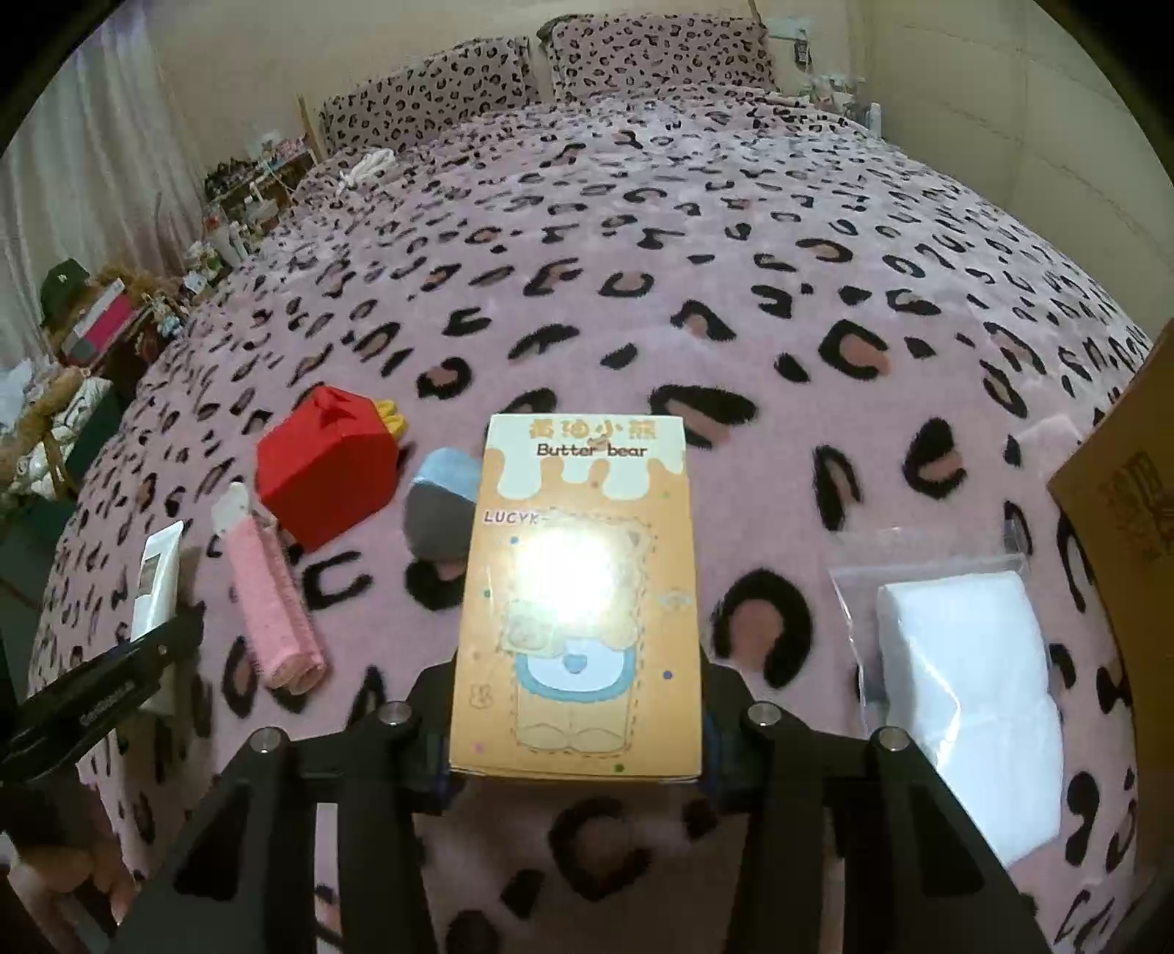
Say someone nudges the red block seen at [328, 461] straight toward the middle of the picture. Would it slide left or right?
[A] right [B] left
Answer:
[A] right
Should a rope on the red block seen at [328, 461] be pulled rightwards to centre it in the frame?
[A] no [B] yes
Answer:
[B] yes
